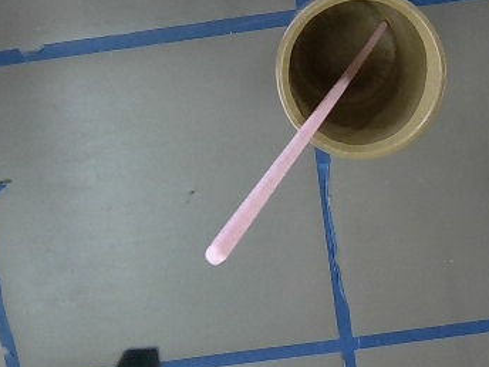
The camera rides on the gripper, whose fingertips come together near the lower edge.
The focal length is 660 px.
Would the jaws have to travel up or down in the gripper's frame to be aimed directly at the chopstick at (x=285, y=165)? up
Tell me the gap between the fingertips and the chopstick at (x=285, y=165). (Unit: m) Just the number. 0.137
